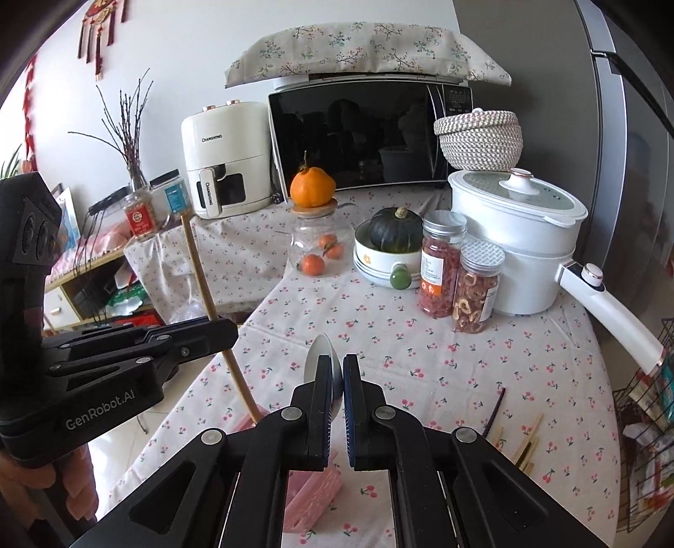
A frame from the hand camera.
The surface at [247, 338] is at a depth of 37.9 cm.
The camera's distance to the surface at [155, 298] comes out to 67.9 cm.
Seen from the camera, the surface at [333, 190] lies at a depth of 42.7 cm.
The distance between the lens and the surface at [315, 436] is 7.2 cm.
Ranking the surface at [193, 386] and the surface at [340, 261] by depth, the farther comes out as the surface at [340, 261].
